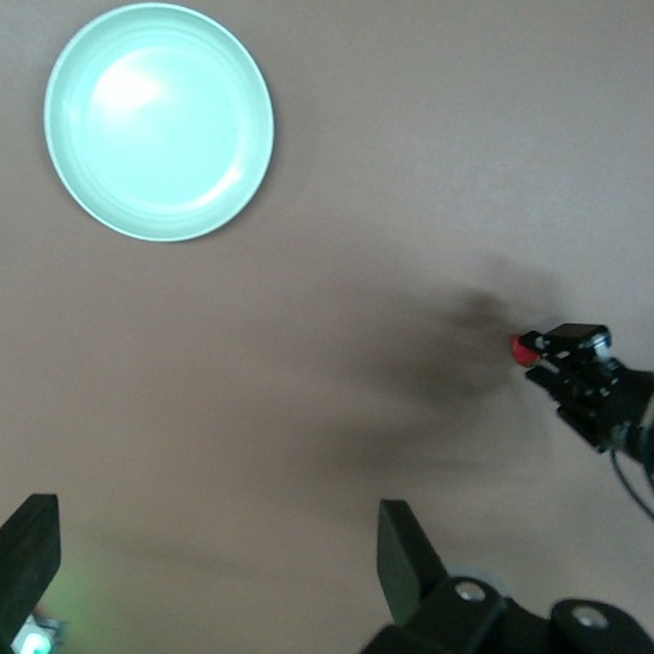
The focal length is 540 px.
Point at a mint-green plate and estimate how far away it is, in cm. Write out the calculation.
Position in the image: (160, 118)
Opposite edges: (45, 121), (272, 121)
Size in the image = 272 - 45 = 227 px
Real size ≈ 19.8 cm
Distance = focal length × real size / size in the image = 540 × 19.8 / 227 = 47.1 cm
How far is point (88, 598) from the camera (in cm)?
66.2
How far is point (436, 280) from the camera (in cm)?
56.7
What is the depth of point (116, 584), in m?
0.658
